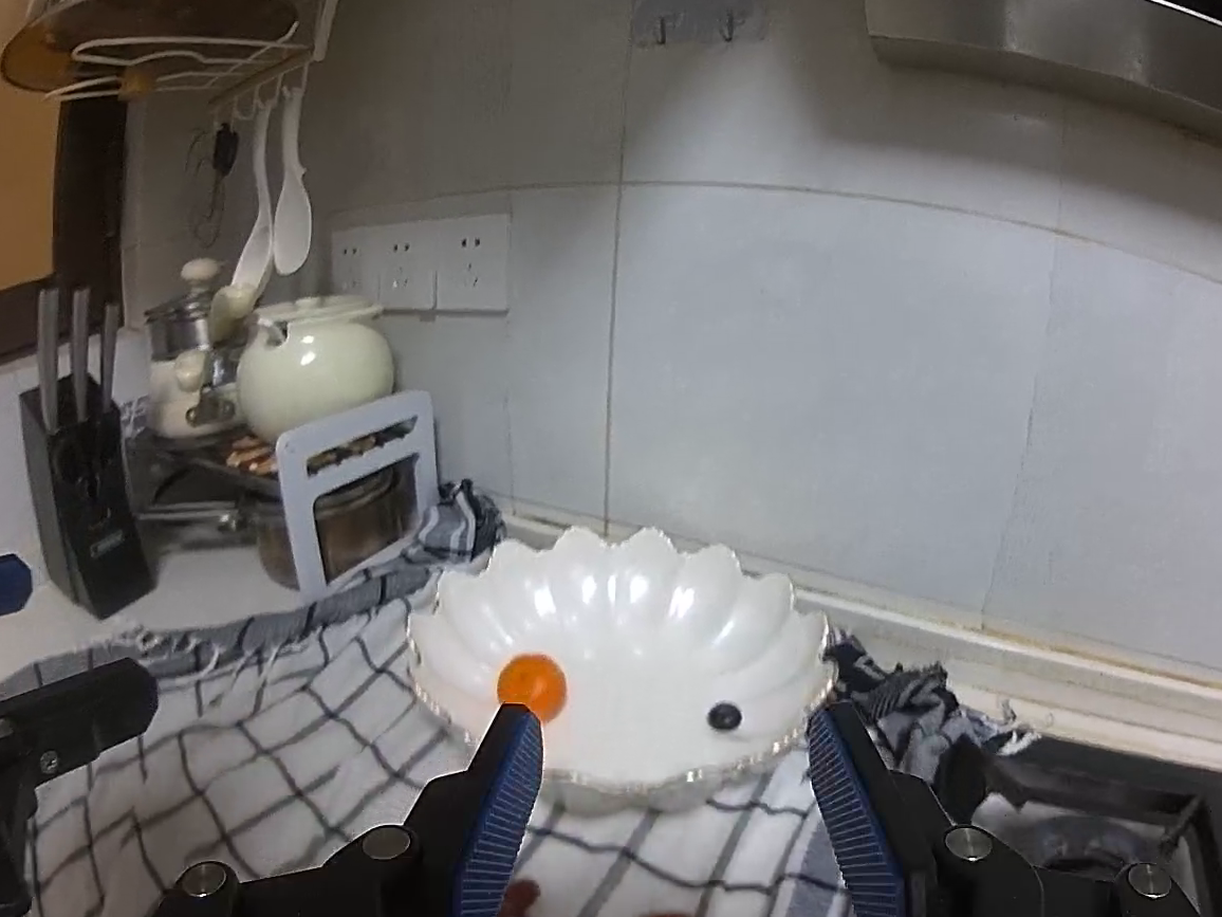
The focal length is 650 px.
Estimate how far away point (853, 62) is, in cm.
35.9
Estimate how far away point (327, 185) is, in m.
0.573
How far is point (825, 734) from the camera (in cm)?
10.8
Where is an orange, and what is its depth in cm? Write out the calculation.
Pixel: (534, 680)
Edges: (502, 668), (566, 700)
Apparent span = √((566 - 502)² + (700 - 668)²) = 72 px
True span ≈ 4.6 cm
Distance from the camera = focal length × true span / apparent span = 650 × 4.6 / 72 = 41.5 cm
